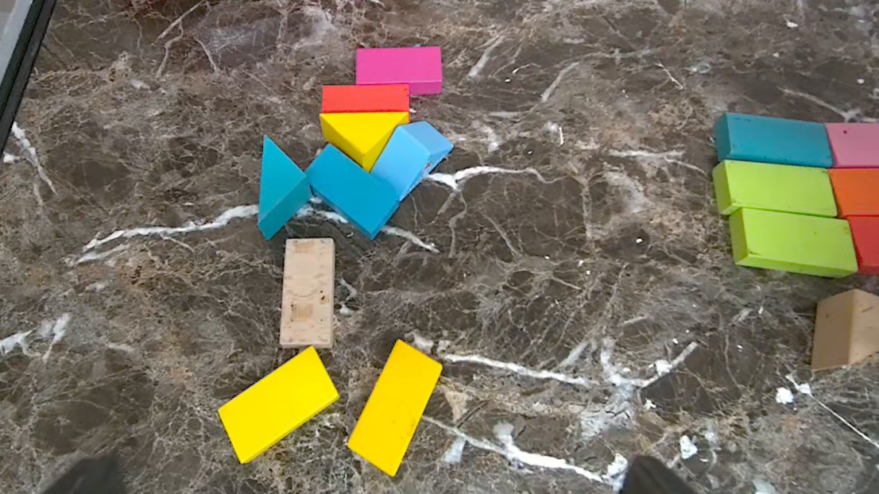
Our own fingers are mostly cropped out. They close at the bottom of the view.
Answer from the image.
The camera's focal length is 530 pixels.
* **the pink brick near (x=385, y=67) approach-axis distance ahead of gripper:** 30.7 cm.
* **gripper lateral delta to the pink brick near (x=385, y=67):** Right by 1.4 cm.
